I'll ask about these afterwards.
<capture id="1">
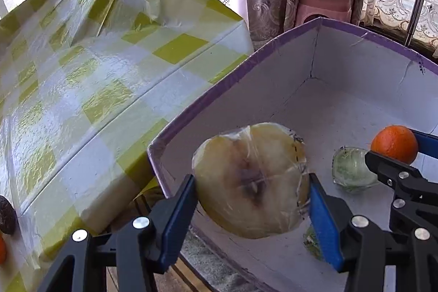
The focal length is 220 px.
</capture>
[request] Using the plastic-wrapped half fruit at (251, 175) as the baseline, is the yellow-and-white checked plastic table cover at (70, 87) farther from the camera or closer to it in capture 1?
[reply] farther
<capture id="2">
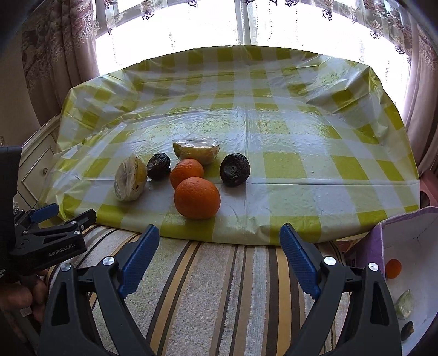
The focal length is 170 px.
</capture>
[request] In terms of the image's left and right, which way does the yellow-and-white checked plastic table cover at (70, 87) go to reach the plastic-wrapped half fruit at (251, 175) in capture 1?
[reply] right
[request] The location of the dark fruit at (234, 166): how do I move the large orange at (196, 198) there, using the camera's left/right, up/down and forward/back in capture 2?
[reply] right by 3.8 cm / up by 3.3 cm / forward by 4.5 cm
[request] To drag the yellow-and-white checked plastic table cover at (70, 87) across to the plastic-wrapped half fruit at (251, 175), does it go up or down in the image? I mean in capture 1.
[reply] down
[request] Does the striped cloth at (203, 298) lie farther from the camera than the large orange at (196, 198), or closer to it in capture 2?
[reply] closer
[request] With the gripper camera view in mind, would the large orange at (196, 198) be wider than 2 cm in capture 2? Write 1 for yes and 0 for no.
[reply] 1
